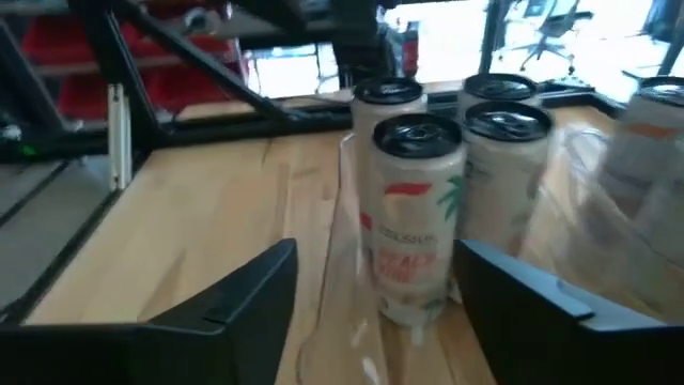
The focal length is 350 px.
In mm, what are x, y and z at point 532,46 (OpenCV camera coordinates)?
(1606, -1273, 3004)

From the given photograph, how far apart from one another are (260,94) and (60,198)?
314 millimetres

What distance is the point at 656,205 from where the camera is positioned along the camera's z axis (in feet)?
0.63

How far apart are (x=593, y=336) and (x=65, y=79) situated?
2956 mm

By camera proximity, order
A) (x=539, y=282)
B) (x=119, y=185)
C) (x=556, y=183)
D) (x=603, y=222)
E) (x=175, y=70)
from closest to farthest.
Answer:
(x=539, y=282), (x=603, y=222), (x=556, y=183), (x=119, y=185), (x=175, y=70)

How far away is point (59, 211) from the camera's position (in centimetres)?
44.8

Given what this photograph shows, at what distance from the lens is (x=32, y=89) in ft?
6.50

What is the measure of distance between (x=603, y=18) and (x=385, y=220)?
144.17 inches

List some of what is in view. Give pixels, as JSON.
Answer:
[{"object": "clear bin wall", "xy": [347, 258]}]

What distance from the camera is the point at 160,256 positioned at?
0.37m

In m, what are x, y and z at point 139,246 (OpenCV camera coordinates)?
(-0.233, 0.060, 0.382)

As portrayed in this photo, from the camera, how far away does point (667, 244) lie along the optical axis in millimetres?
188

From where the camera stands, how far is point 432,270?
223 mm

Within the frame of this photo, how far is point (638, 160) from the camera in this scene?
228mm

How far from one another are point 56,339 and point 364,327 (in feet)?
0.89

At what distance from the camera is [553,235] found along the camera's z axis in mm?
351

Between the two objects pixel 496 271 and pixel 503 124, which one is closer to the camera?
pixel 496 271

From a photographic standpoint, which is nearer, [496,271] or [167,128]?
[496,271]
